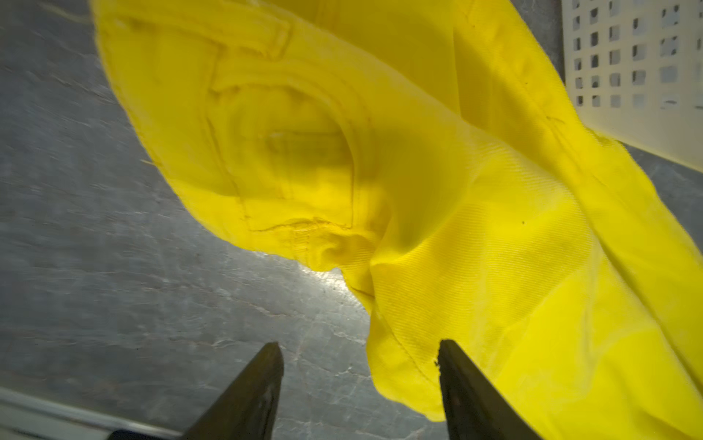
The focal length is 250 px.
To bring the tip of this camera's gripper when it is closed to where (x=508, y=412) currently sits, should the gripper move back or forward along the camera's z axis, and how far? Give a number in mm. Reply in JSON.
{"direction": "back", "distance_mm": 33}

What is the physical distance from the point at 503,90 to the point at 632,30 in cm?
5.7

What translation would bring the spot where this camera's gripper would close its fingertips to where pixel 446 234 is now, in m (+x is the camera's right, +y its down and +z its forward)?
(0.046, -0.042, 0.028)

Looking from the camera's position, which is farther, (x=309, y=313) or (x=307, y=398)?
(x=307, y=398)

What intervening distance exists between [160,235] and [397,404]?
259 mm

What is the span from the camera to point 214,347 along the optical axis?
0.209m

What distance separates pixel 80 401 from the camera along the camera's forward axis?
0.213m

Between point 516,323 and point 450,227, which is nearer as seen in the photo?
point 450,227

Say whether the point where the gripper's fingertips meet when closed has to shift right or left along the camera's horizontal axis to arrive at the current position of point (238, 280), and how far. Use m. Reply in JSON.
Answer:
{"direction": "left", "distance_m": 0.090}

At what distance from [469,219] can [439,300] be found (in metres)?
0.041

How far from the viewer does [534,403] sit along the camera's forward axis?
0.216m

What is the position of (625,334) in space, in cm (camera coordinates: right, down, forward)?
(22.7, 9.2, 20.5)

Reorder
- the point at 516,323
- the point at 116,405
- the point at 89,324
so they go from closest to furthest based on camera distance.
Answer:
1. the point at 516,323
2. the point at 89,324
3. the point at 116,405

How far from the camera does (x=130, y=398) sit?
0.711 feet

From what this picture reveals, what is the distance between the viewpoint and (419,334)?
0.126 m

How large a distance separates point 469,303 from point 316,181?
98 mm

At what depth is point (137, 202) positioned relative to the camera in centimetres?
16.8

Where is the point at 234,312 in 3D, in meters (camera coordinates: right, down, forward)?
(-0.097, 0.073, 0.201)

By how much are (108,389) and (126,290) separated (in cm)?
9.8

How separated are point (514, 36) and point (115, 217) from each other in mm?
283

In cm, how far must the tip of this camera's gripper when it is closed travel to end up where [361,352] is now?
14.8

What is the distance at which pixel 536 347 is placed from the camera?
0.600 ft

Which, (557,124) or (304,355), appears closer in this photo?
(557,124)

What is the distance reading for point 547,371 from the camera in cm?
19.7

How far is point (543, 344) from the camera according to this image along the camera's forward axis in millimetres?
184

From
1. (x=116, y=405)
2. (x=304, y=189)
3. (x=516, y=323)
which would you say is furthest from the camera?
(x=116, y=405)

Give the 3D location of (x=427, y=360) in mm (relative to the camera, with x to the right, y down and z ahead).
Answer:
(38, 69, 127)
